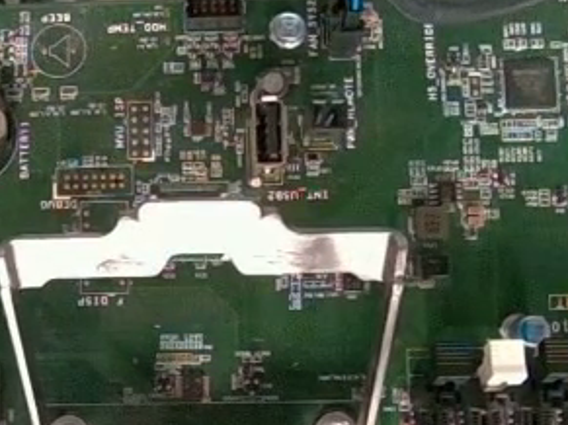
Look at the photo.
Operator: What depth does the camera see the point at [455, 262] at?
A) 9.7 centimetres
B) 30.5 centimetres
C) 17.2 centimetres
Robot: C
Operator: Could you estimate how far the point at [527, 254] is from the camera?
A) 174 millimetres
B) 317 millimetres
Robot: A
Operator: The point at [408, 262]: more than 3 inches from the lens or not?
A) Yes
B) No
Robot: A
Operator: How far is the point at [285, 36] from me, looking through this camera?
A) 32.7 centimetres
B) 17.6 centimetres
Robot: B
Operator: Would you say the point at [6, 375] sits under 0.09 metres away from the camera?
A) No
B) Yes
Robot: A
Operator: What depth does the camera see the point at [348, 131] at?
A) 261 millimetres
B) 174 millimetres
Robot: B
